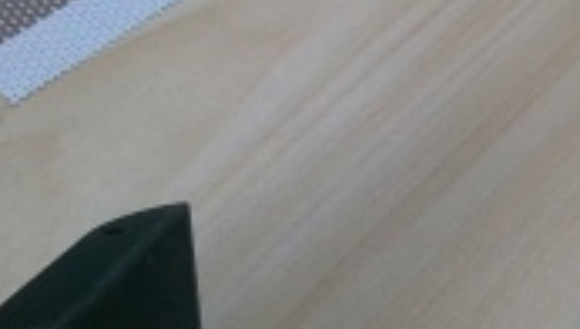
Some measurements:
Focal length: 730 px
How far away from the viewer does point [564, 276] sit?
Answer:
Approximately 137 mm
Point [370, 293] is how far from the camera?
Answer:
Approximately 138 mm
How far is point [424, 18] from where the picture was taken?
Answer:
Approximately 171 mm
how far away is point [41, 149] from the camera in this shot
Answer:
Approximately 156 mm
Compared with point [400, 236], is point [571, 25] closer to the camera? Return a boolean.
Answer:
False
